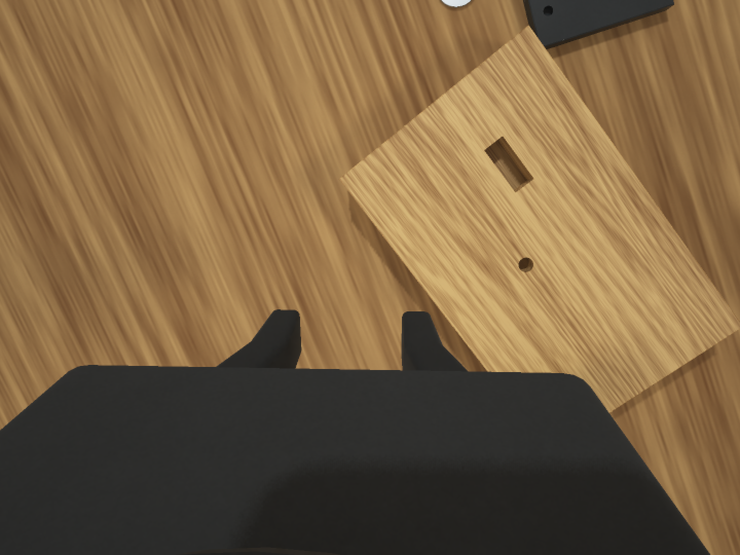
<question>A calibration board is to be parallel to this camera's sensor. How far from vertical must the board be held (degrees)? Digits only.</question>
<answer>80</answer>
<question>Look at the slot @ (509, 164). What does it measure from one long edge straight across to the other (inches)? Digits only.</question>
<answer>0.4</answer>
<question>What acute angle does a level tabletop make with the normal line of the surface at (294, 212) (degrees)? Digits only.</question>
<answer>90</answer>
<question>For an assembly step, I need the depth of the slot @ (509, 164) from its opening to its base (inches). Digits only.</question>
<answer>0.5</answer>
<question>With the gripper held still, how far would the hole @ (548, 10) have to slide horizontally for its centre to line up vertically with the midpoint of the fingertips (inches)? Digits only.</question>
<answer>6.3</answer>
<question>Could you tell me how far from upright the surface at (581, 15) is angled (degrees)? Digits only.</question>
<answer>90</answer>
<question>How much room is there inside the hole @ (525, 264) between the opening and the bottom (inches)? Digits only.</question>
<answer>0.4</answer>
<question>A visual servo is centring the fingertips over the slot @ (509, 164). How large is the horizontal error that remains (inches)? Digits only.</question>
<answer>3.5</answer>
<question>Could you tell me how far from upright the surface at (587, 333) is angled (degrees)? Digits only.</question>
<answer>90</answer>
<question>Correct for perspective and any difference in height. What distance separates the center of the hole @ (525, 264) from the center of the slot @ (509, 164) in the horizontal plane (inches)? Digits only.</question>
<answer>1.9</answer>
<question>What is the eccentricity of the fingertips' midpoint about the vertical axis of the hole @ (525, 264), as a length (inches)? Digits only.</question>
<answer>3.0</answer>
